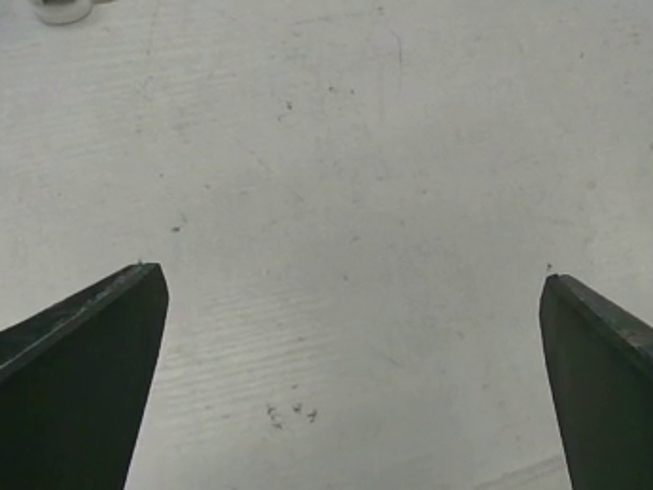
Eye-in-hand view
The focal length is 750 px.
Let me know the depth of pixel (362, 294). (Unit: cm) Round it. 36
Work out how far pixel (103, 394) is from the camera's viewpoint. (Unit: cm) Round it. 12
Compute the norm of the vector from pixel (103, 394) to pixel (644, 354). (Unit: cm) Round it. 8
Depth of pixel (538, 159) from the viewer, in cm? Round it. 38
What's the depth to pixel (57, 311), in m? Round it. 0.12
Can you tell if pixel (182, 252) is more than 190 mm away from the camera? yes
